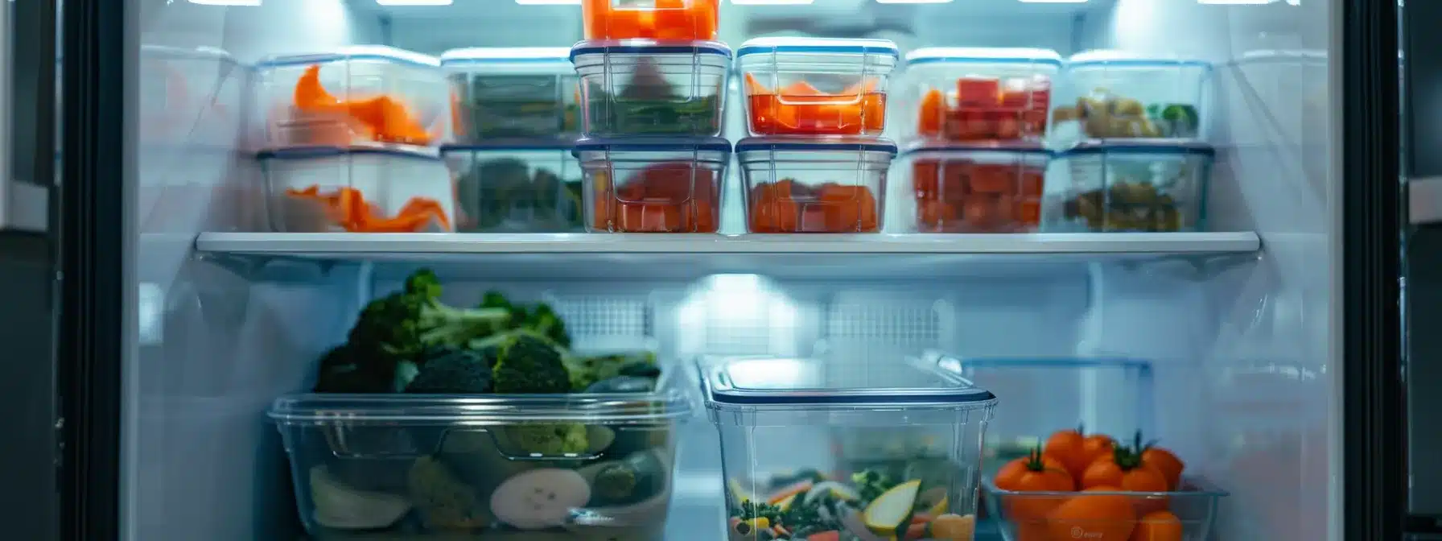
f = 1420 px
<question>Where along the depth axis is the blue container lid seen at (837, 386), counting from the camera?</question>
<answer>92.0 cm</answer>
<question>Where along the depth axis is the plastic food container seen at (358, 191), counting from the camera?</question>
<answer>86.9 cm</answer>
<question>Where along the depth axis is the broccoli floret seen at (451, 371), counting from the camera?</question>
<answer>90.7 cm</answer>
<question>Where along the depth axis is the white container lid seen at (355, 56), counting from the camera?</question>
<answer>87.2 cm</answer>
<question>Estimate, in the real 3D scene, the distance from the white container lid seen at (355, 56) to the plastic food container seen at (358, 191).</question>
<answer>8.3 cm</answer>
